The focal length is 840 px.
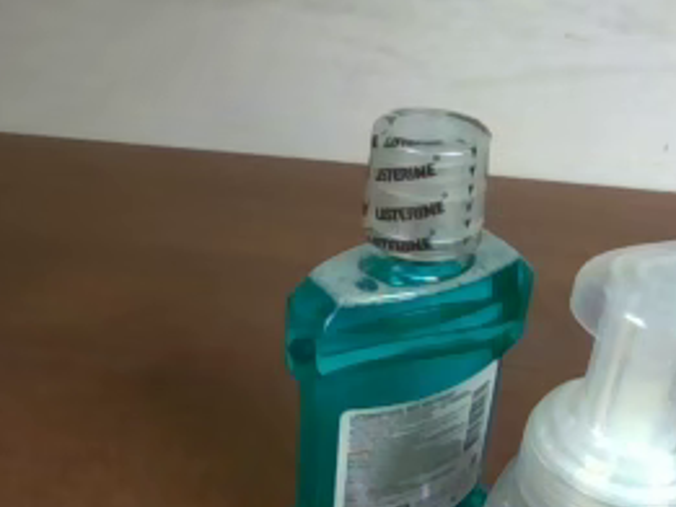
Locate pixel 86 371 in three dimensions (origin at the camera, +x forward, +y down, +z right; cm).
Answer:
(40.5, 5.7, -12.3)

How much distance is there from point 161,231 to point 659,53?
35.2cm

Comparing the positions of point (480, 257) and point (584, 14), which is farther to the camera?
point (584, 14)

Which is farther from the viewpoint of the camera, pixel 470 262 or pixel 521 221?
pixel 521 221

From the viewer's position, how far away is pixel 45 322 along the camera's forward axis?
439 millimetres

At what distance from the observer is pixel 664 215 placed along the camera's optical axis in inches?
22.89

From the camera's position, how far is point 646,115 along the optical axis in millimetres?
594

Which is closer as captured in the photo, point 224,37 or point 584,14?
point 584,14

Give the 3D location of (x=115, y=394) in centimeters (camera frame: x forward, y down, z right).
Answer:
(39.0, 6.6, -10.5)

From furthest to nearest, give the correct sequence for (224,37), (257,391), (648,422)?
(224,37) > (257,391) > (648,422)

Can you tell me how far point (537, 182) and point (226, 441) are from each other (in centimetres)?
34.7

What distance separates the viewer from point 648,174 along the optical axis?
0.61 metres

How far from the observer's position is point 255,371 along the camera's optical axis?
0.41m

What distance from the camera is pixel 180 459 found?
0.35 metres

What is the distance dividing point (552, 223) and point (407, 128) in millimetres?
372

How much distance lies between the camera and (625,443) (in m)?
0.18

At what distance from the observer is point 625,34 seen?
1.871ft

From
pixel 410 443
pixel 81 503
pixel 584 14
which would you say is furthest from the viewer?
pixel 584 14

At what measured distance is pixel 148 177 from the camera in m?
0.60

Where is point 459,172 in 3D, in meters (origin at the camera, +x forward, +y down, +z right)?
(0.214, -0.021, 0.030)

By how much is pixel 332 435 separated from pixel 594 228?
0.37 m

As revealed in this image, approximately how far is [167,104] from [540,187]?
28.5 cm

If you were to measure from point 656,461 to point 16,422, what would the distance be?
28.6 cm
